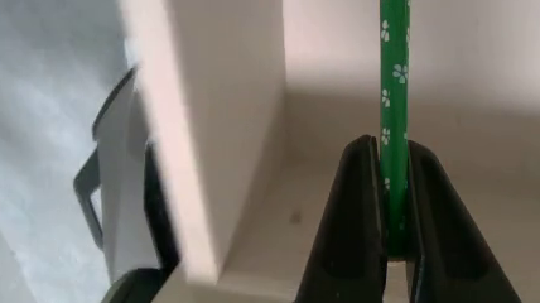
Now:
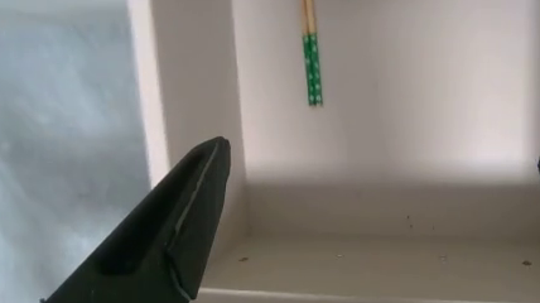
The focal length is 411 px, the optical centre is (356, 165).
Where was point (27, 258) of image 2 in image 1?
out of view
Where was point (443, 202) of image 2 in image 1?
out of view
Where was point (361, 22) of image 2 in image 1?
out of view
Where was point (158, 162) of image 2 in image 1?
[159, 89]
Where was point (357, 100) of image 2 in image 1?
out of view
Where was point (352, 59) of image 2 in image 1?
out of view
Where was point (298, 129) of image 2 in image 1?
[375, 9]
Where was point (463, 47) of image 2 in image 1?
out of view
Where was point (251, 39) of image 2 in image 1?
out of view
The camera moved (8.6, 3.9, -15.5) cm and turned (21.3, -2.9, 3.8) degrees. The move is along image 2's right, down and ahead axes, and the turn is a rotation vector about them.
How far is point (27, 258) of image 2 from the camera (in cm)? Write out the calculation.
Same point in image 1: out of view, so can't triangulate
Estimated depth ~ 101.0 cm
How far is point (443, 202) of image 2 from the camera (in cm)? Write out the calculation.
Same point in image 1: out of view, so can't triangulate
Estimated depth ~ 42.5 cm
